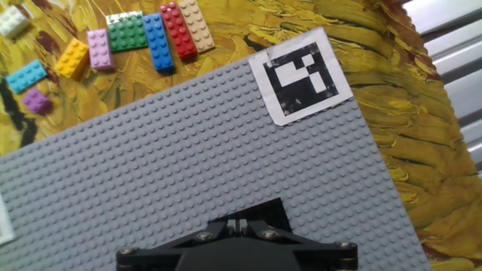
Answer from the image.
<question>Suppose a tracker confused the two and placed the tan brick at (x=195, y=24) at the light-blue brick at (x=27, y=77)'s location. In the image, is its error toward the left or right?</question>
<answer>left</answer>
<question>On the horizontal interval spanning the centers of the red brick at (x=178, y=30) and the yellow brick at (x=73, y=58), which end, right or left, is the yellow brick at (x=73, y=58) at?</question>
<answer>left</answer>
<question>Looking from the camera, where would a wedge on the red brick at (x=178, y=30) stop it from drifting sideways into the light-blue brick at (x=27, y=77), left or right?</question>
<answer>left</answer>
<question>After rotating the picture a whole turn, is the pink brick at (x=99, y=49) on the right or left of the white brick at (x=12, y=21)?</question>
<answer>right</answer>
<question>If the frame were rotated by two half-turns, where would the pink brick at (x=99, y=49) sit relative to the tan brick at (x=195, y=24), right or left?</question>
<answer>left</answer>
